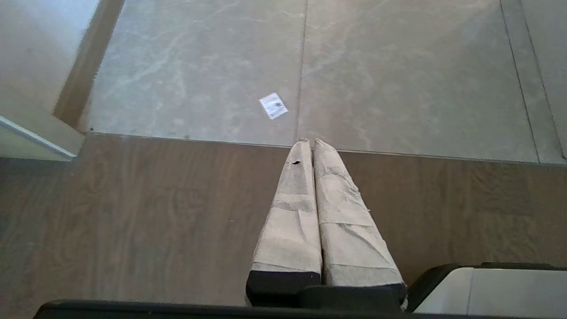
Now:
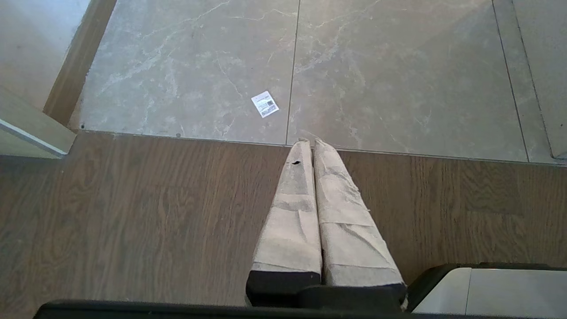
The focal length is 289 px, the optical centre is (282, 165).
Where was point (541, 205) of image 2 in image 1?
[553, 206]
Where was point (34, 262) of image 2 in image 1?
[45, 264]
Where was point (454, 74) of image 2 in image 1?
[463, 74]
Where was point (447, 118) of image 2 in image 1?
[456, 118]
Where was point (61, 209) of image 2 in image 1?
[71, 211]
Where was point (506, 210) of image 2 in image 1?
[517, 211]
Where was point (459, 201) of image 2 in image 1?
[469, 202]
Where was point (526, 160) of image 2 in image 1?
[537, 161]
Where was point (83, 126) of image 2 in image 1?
[92, 129]
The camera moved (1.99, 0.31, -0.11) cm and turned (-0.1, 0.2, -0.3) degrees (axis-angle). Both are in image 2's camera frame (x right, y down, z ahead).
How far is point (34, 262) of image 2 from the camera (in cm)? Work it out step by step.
Same point in image 1: (45, 264)
Lens distortion: small
Corrected for the turn = (45, 264) rotated by (0.1, -0.2, 0.3) degrees = (43, 262)
Disparity in x = 43 - 34 = 9 px, too small to triangulate
Estimated depth: about 66.0 cm
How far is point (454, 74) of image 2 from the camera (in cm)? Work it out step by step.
Same point in image 1: (463, 74)
Lens distortion: small
Corrected for the turn = (463, 74) rotated by (0.1, -0.2, 0.3) degrees = (462, 75)
Disparity in x = 462 - 454 = 8 px, too small to triangulate
Estimated depth: about 80.9 cm
